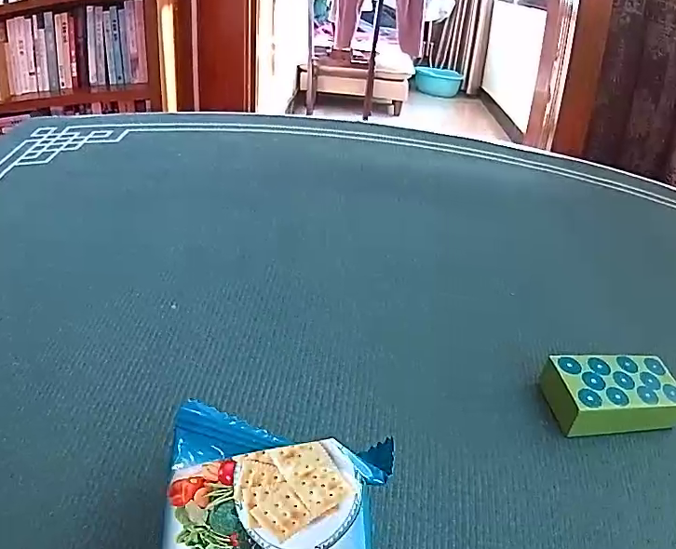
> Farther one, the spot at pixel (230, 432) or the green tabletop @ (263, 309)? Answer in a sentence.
The green tabletop @ (263, 309) is more distant.
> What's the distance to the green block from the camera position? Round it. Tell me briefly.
Close to 0.20 m.
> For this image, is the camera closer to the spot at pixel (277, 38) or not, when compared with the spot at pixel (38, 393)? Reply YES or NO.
NO.
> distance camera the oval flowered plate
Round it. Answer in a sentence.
I can't answer that: there isn't an oval flowered plate in the photo.
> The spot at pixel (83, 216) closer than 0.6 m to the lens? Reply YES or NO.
YES.
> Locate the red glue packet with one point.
There isn't a red glue packet in this view.
